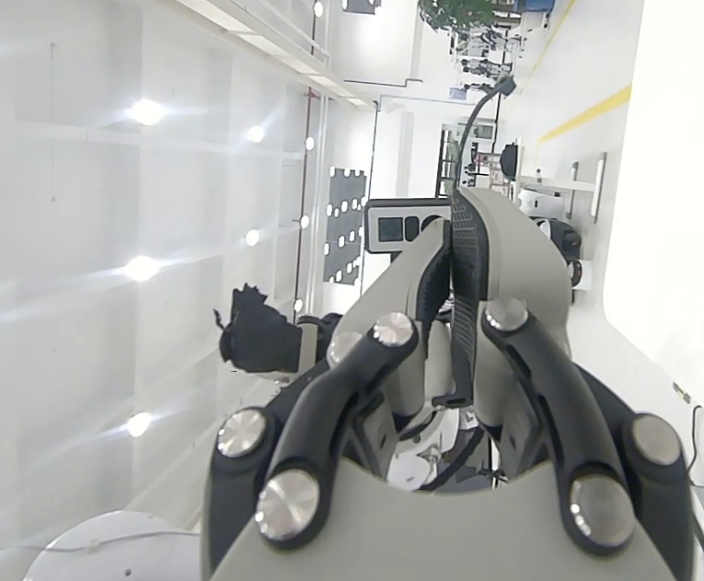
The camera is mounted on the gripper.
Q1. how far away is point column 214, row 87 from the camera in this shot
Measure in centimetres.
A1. 594.1cm

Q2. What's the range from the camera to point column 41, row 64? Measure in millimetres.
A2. 4355mm

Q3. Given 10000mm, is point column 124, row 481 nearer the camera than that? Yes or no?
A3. Yes

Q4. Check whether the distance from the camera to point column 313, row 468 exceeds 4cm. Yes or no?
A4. Yes

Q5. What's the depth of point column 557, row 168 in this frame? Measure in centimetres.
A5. 339.3cm

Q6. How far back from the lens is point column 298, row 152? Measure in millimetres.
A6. 7746mm

